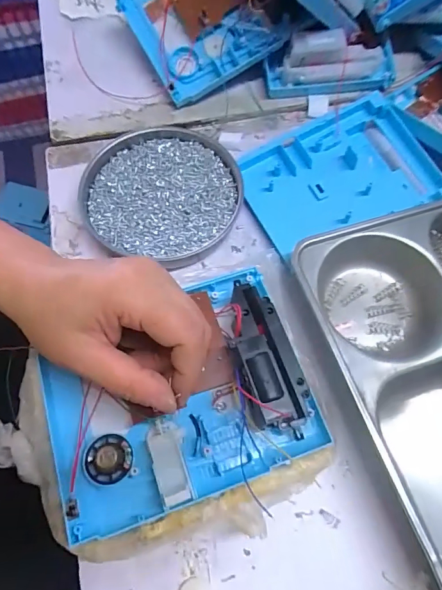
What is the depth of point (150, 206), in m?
0.347
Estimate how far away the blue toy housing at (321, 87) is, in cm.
39.6
